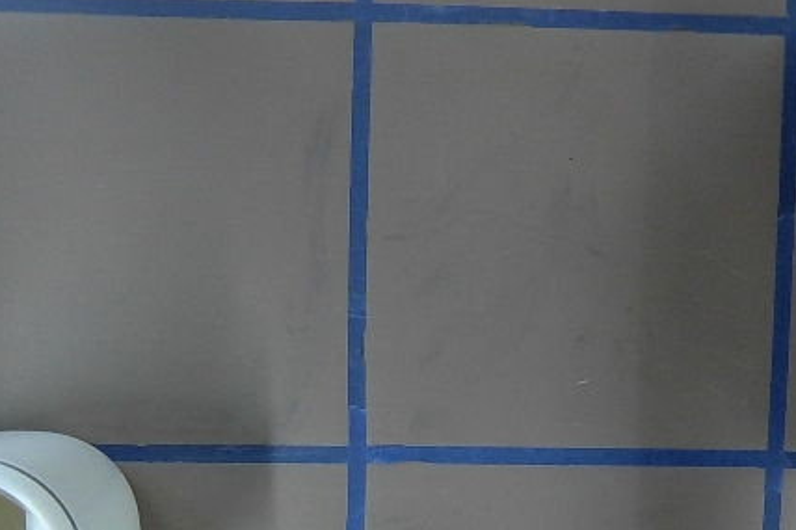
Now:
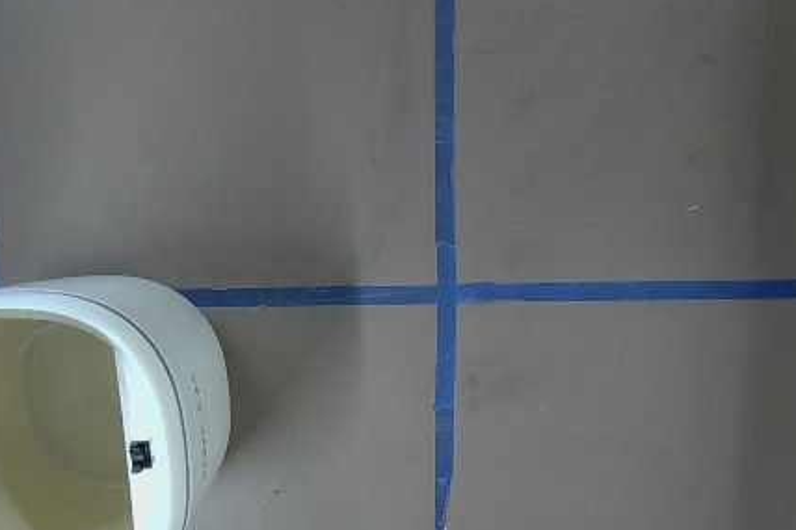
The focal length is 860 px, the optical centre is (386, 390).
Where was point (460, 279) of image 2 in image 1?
[370, 441]
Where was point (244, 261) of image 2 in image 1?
[164, 419]
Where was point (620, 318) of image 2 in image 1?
[519, 481]
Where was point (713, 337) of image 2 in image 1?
[605, 500]
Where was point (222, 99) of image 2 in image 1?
[150, 270]
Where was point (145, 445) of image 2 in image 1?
out of view
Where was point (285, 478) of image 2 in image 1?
out of view
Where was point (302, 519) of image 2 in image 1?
out of view
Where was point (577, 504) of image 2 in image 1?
out of view
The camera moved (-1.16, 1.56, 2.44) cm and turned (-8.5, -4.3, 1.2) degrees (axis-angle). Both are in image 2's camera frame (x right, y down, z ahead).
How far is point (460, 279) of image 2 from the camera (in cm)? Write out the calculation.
Match in image 1: (370, 441)
Lens distortion: small
With the camera's turn undone = (370, 441) rotated by (8.5, 4.3, -1.2) degrees = (434, 313)
Parallax in y = 313 − 279 = 34 px
Pixels from centre = 313 − 390 = -77 px
Depth = (focal length × move down − pixels from centre × move ahead) / parallax = (860 × 1.56 − (-77) × 2.44) / 34 = (1341.6 − (-187.88)) / 34 = 1529.48 / 34 = 45.0 cm
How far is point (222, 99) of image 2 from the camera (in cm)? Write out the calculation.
Match in image 1: (150, 270)
Lens distortion: small
With the camera's turn undone = (150, 270) rotated by (8.5, 4.3, -1.2) degrees = (208, 144)
Parallax in y = 144 − 99 = 45 px
Pixels from centre = 144 − 390 = -246 px
Depth = (focal length × move down − pixels from centre × move ahead) / parallax = (860 × 1.56 − (-246) × 2.44) / 45 = (1341.6 − (-600.24)) / 45 = 1941.84 / 45 = 43.2 cm
